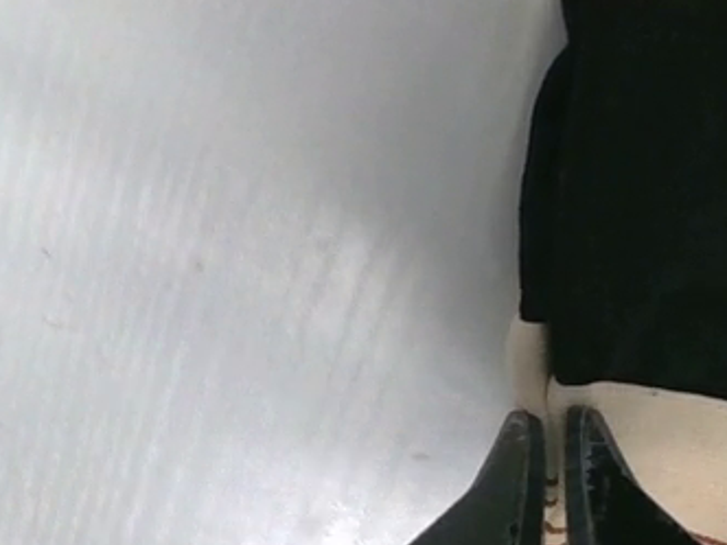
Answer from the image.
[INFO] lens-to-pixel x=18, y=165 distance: 148 millimetres
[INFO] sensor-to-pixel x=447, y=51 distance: 131 millimetres
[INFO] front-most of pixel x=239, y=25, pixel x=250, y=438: pixel x=239, y=25
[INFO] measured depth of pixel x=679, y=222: 130 millimetres
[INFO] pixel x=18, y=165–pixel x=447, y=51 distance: 64 millimetres
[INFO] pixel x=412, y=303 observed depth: 145 millimetres
